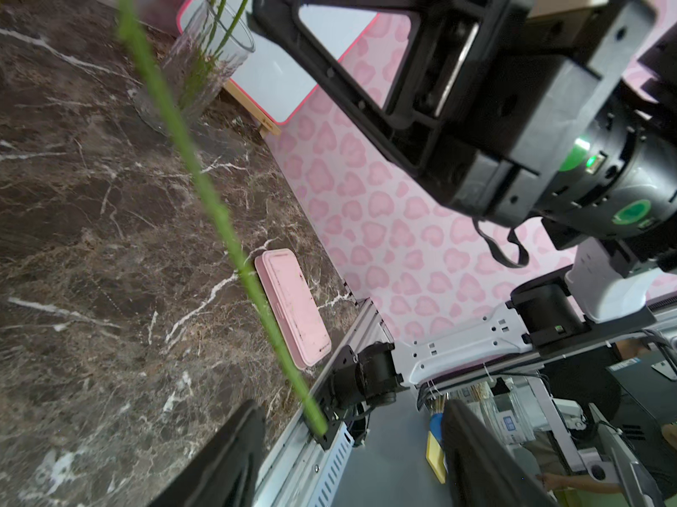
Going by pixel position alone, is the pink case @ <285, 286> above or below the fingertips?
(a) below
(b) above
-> b
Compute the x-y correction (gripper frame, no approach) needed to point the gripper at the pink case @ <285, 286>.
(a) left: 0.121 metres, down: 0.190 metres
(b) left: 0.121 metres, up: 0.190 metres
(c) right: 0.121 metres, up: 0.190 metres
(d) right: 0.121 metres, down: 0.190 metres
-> a
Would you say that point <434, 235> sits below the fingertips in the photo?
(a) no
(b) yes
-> a
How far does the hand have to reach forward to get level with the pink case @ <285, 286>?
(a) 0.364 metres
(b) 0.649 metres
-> a
